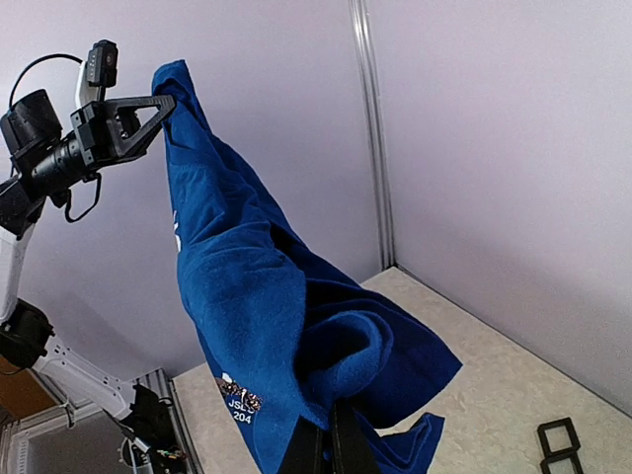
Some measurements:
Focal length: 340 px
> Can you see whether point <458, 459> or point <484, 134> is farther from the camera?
point <484, 134>
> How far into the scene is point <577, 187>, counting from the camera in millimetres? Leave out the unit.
438
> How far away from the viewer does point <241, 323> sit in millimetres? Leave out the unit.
111
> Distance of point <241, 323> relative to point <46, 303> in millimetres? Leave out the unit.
742
